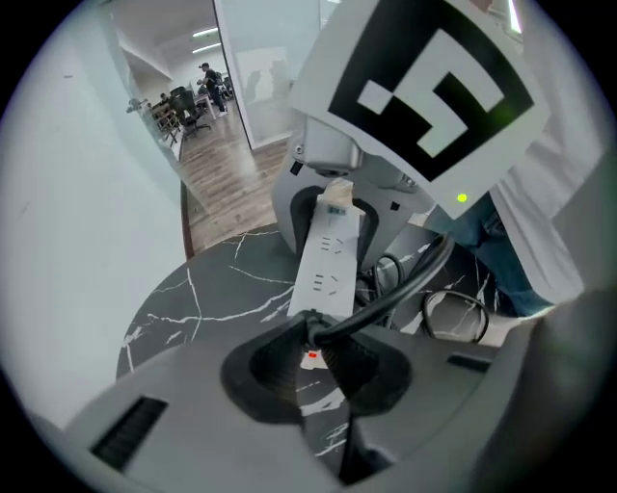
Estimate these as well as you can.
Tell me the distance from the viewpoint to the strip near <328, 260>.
14.0 cm
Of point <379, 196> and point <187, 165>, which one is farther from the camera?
point <187, 165>
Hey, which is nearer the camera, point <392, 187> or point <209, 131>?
point <392, 187>
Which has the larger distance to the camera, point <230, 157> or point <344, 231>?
point <230, 157>
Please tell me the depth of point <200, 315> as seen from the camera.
13.8 cm
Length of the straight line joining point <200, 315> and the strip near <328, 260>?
16.2 cm
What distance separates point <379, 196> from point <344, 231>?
6.8 cm
